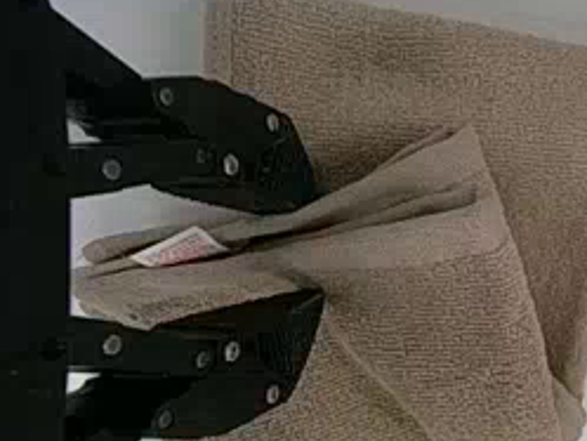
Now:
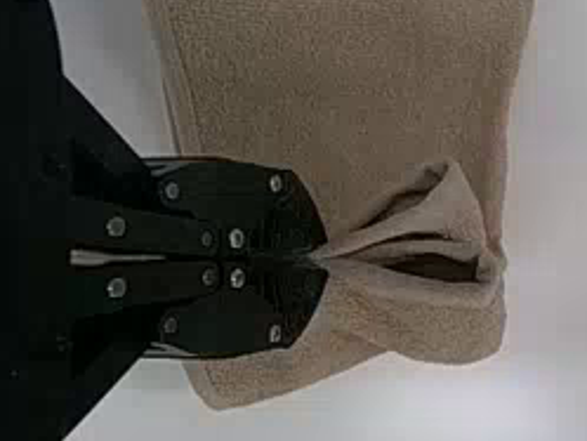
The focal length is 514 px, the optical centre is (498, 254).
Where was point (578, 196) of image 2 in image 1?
out of view
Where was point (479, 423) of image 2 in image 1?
out of view
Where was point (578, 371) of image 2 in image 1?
out of view
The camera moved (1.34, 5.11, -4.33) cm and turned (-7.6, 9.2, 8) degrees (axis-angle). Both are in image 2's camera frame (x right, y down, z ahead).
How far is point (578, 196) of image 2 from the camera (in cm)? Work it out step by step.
In image 1: out of view, so can't triangulate
Depth ≈ 36.0 cm
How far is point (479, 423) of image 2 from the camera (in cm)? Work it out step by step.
In image 1: out of view, so can't triangulate
Depth ≈ 40.8 cm
